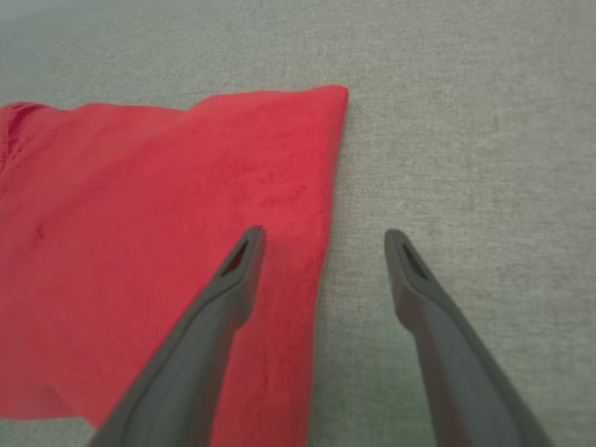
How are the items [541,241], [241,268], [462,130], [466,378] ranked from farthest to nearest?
[462,130] → [541,241] → [241,268] → [466,378]

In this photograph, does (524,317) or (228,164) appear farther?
(228,164)

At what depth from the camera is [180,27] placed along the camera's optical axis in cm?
23.8

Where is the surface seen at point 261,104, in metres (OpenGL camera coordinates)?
(-0.017, 0.057, -0.147)

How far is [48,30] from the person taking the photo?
0.323 metres

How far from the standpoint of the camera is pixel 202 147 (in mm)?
145

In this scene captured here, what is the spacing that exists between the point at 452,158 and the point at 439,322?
90 mm

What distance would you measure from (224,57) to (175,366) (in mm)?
199

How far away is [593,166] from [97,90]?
30.6 centimetres

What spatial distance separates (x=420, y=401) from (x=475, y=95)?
14.1 centimetres

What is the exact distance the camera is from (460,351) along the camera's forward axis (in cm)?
6.5

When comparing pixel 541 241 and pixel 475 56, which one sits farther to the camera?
pixel 475 56

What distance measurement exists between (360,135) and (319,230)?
5.8 cm

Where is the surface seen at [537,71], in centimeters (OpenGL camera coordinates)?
(12.0, 7.7, -13.7)

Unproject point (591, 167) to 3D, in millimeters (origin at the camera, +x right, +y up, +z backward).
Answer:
(125, 24, -115)

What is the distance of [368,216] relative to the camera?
135 mm

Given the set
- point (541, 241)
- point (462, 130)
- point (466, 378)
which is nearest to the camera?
point (466, 378)

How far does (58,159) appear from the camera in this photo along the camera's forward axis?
171 millimetres

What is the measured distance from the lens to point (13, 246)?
0.161m

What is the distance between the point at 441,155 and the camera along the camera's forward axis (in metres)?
0.135

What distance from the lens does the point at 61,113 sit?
186 millimetres

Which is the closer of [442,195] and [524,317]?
[524,317]

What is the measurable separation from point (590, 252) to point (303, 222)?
4.51 inches
